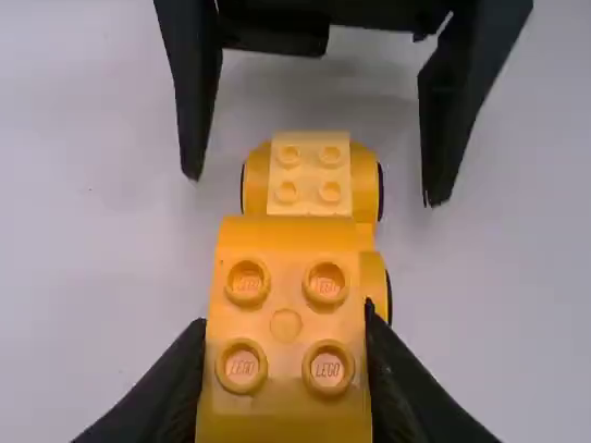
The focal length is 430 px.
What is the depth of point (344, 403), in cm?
7.8
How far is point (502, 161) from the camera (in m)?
0.211
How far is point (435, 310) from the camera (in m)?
0.175
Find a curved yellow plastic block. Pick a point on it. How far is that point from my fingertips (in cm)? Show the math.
Where the fingertips would meet: pixel (286, 340), depth ≈ 9.5 cm
Curved yellow plastic block: pixel (295, 277), depth ≈ 9.0 cm
Ahead = object depth - fingertip depth = 9.0 - 9.5 = -0.5 cm
Right of the fingertips ≈ 0.2 cm
Down from the fingertips ≈ -1.5 cm
Total distance = √(ahead² + right² + down²) = √((-0.5)² + 0.2² + (-1.5)²) = 1.6 cm
